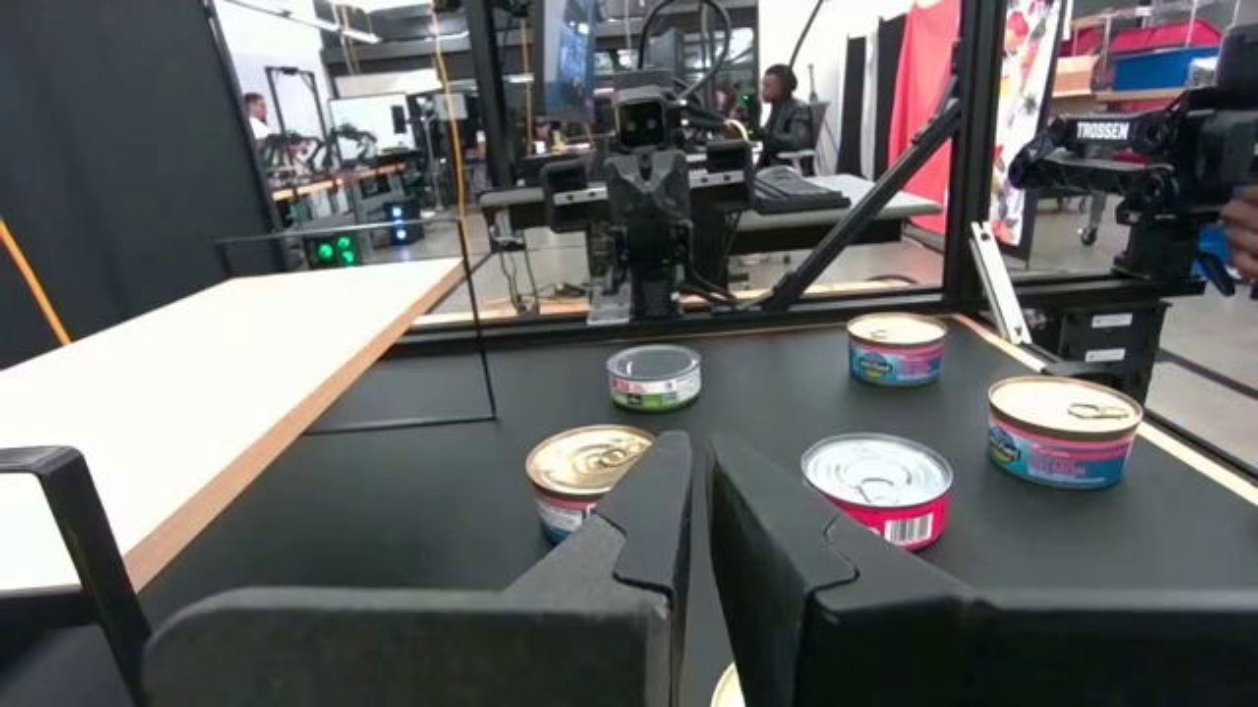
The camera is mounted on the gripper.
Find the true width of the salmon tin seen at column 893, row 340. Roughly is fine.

About 8 centimeters, judging by the image.

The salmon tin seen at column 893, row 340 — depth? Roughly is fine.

58 centimeters from the camera.

